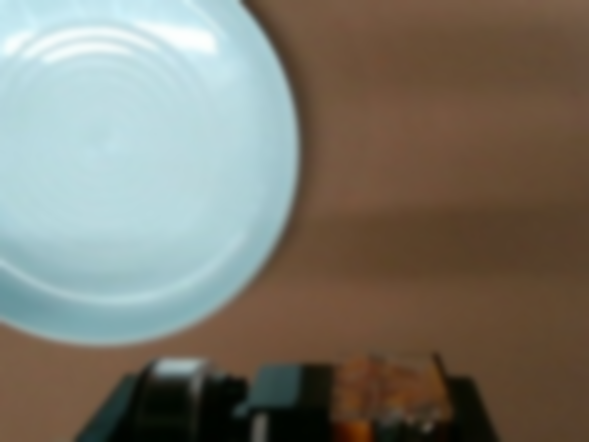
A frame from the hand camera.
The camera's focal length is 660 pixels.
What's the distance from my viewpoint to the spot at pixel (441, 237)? 31.4 cm
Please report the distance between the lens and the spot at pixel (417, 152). 30.4 cm
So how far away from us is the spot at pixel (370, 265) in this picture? 31.9 cm
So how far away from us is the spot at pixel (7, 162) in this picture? 30.9 cm
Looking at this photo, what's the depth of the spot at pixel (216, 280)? 31.1 cm
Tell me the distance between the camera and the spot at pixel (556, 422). 33.7 cm
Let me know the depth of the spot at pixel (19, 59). 29.8 cm
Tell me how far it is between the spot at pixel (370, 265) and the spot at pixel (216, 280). 7.4 cm
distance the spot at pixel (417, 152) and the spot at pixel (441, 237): 4.3 cm
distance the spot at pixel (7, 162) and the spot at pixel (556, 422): 30.0 cm
